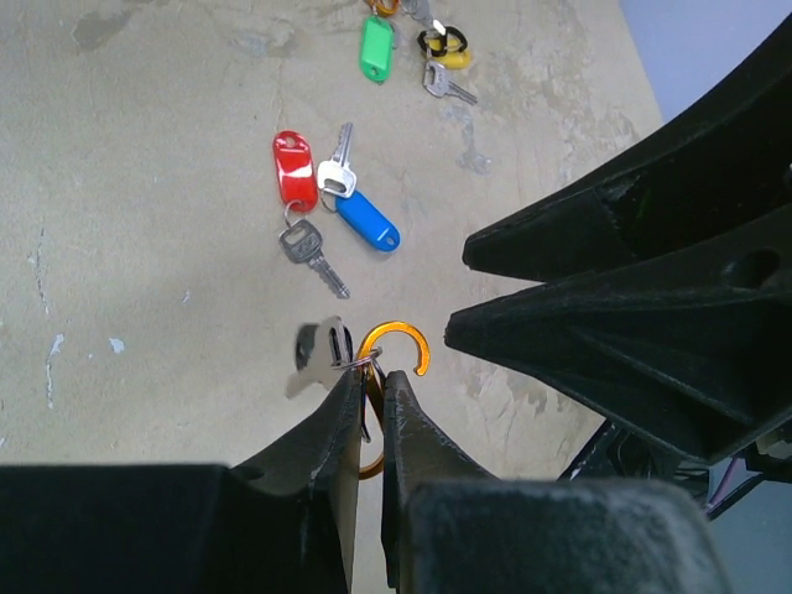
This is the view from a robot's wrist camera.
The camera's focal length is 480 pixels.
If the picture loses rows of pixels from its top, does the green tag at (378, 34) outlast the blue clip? no
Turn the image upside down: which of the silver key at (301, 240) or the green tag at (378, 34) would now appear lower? the green tag
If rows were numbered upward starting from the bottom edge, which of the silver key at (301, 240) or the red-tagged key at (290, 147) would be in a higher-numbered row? the red-tagged key
